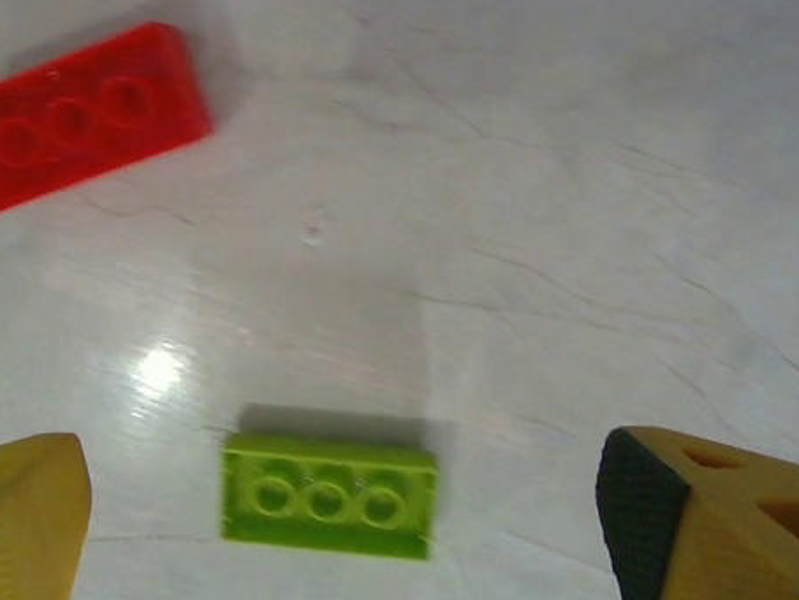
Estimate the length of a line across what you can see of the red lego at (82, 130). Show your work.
Physical size ≈ 3.1 cm
Edge pixels: (55, 60), (99, 174)
Size in pixels = sqrt((99 - 55)^2 + (174 - 60)^2) = 122 px
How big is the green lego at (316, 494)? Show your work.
Physical size ≈ 6.3 cm
Edge pixels: (224, 486), (434, 506)
Size in pixels = sqrt((434 - 224)^2 + (506 - 486)^2) = 211 px
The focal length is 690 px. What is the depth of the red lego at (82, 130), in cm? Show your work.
Distance from the camera = focal length * physical size / size in pixels = 690 * 3.1 / 122 = 17.5 cm
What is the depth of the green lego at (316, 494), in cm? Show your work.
Distance from the camera = focal length * physical size / size in pixels = 690 * 6.3 / 211 = 20.6 cm
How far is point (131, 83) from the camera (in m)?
0.176
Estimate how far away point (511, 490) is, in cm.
21.2
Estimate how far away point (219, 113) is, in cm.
19.5
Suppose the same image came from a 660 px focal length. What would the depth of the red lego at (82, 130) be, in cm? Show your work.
Distance from the camera = focal length * physical size / size in pixels = 660 * 3.1 / 122 = 16.8 cm
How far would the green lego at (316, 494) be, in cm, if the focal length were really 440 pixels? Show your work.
Distance from the camera = focal length * physical size / size in pixels = 440 * 6.3 / 211 = 13.1 cm
